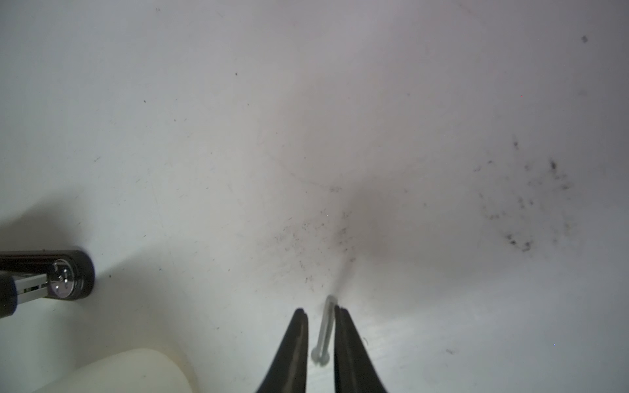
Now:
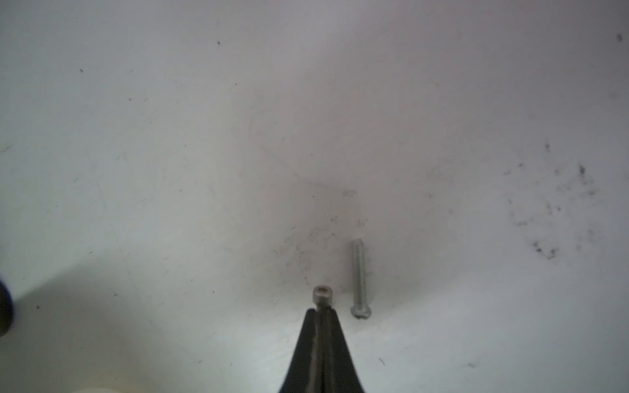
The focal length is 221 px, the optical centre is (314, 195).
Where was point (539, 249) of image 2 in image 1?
[513, 241]
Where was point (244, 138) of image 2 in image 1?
[253, 146]
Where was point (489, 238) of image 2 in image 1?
[462, 230]
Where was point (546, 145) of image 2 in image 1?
[515, 143]
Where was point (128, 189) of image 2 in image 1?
[171, 188]
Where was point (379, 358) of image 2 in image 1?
[364, 336]
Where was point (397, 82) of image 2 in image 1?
[374, 95]
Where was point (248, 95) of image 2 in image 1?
[257, 113]
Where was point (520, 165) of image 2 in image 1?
[489, 162]
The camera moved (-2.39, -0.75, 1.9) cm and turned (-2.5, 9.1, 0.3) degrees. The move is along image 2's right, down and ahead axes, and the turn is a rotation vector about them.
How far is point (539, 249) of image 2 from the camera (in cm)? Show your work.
In image 1: (513, 241)
Lens distortion: small
Corrected for the turn = (513, 241) rotated by (2.5, -9.1, -0.3) degrees = (456, 226)
Disparity in x = 456 - 539 = -83 px
Pixels from centre = 456 - 314 = 142 px
Depth = (focal length · move right - pixels from centre · move ahead) / disparity = (221 · (-2.39) - 142 · 1.9) / (-83) = (-528.19 - 269.8) / (-83) = -797.99 / (-83) = 9.6 cm
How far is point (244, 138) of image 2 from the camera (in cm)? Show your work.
In image 1: (253, 146)
Lens distortion: small
Corrected for the turn = (253, 146) rotated by (2.5, -9.1, -0.3) degrees = (212, 133)
Disparity in x = 212 - 244 = -32 px
Pixels from centre = 212 - 314 = -102 px
Depth = (focal length · move right - pixels from centre · move ahead) / disparity = (221 · (-2.39) - (-102) · 1.9) / (-32) = (-528.19 - (-193.8)) / (-32) = -334.39 / (-32) = 10.4 cm
